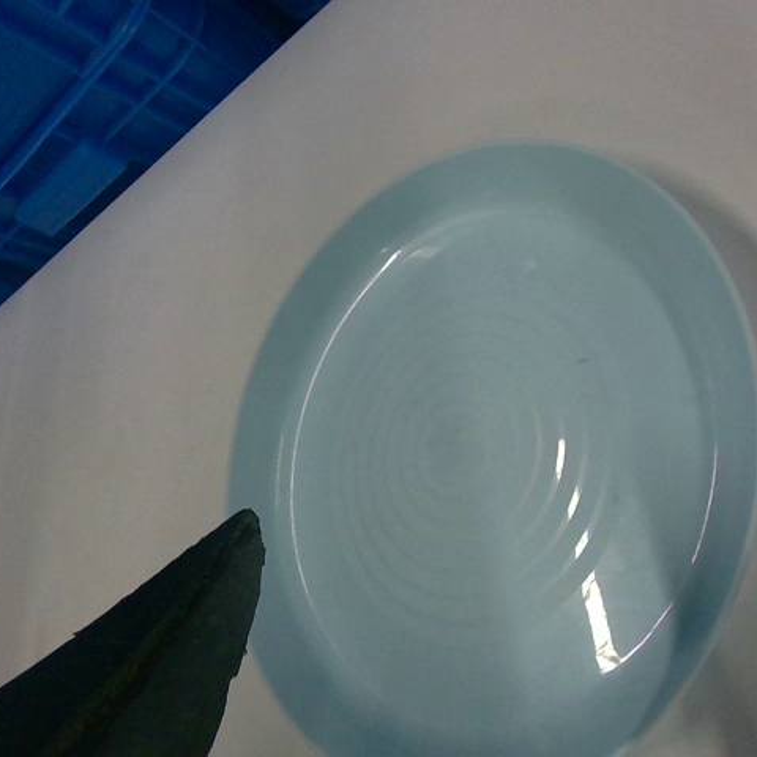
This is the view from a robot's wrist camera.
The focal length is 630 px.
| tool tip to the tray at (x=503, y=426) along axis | 0.08 metres |
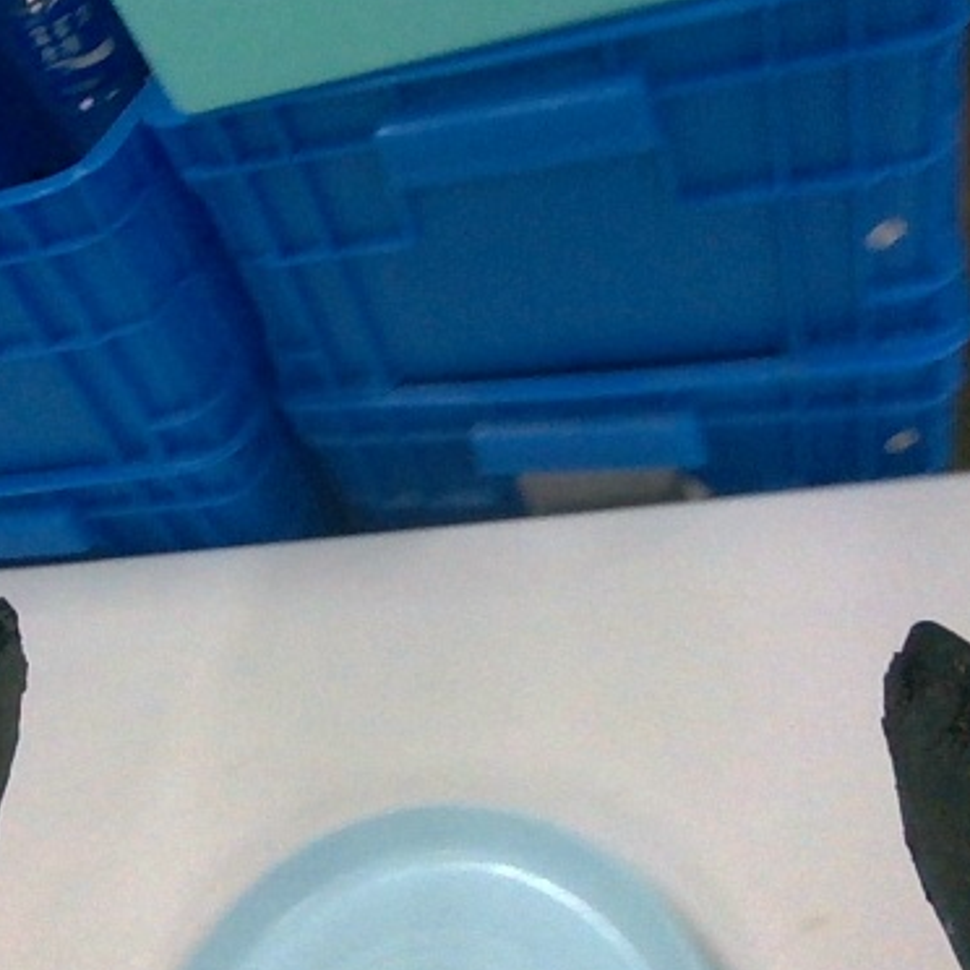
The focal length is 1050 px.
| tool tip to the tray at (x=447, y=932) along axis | 0.13 metres |
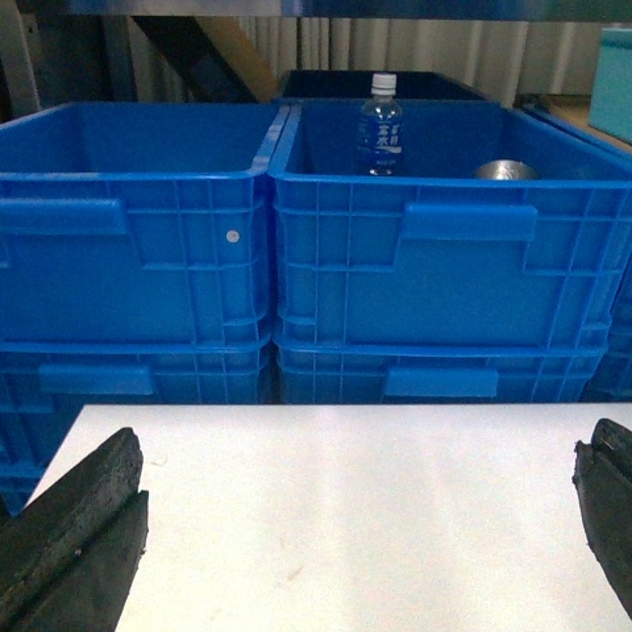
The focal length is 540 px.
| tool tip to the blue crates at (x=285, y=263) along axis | 0.34 metres |
